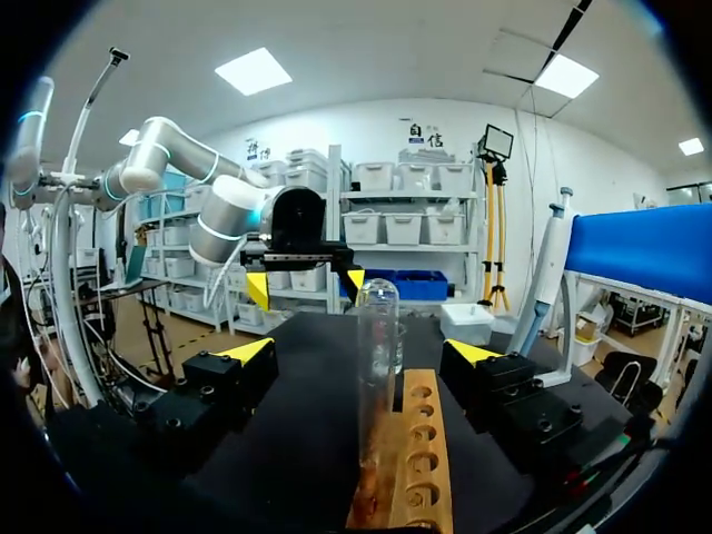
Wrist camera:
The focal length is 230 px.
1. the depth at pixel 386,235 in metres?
I'd say 1.86 m.
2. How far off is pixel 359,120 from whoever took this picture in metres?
That's 2.29 m.
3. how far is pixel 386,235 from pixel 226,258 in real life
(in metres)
Around 1.54 m.
